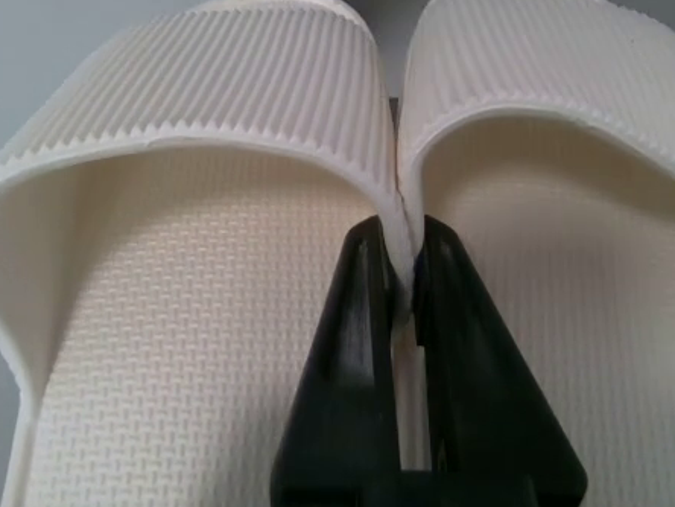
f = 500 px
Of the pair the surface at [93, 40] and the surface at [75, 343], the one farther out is the surface at [93, 40].
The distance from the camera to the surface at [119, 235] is 13.0 centimetres.
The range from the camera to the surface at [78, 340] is 12.6 centimetres.
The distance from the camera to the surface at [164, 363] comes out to 11.4 centimetres.
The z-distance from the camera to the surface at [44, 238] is 12.6 centimetres.
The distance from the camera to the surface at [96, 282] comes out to 13.2 centimetres.
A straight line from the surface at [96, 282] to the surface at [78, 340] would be 1.5 centimetres long.
